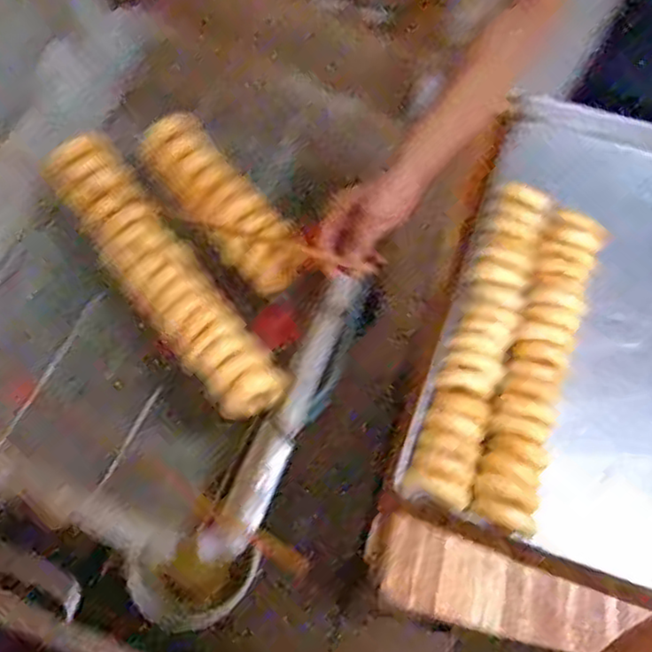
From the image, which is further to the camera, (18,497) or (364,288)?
(364,288)

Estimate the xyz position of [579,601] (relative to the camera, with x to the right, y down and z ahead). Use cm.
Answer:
(28.2, 30.7, 77.0)

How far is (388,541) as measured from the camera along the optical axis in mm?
778

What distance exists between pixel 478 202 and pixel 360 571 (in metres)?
0.528

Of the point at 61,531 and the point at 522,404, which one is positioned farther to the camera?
the point at 522,404

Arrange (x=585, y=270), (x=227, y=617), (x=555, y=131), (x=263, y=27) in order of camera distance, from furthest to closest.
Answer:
(x=555, y=131)
(x=263, y=27)
(x=585, y=270)
(x=227, y=617)

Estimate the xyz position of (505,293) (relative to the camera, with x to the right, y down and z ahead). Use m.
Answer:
(0.231, -0.042, 0.893)

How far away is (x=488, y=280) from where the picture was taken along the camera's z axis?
2.941 feet

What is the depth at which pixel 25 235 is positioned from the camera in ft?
3.065

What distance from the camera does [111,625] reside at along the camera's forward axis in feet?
2.272

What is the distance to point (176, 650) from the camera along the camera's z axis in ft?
2.281

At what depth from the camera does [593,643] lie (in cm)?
74.6

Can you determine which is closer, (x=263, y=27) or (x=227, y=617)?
(x=227, y=617)

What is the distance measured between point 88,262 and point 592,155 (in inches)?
31.72

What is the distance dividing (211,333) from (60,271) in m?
0.274

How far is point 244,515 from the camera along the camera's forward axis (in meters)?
0.761

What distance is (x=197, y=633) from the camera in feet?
2.318

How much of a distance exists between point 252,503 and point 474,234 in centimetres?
45.5

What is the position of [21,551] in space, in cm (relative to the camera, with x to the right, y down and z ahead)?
(-31.6, 23.4, 72.0)

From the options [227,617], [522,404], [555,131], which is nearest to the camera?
[227,617]

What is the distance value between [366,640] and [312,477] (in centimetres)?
17.8

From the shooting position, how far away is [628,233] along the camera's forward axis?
115.5 cm

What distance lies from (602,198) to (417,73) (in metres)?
0.376
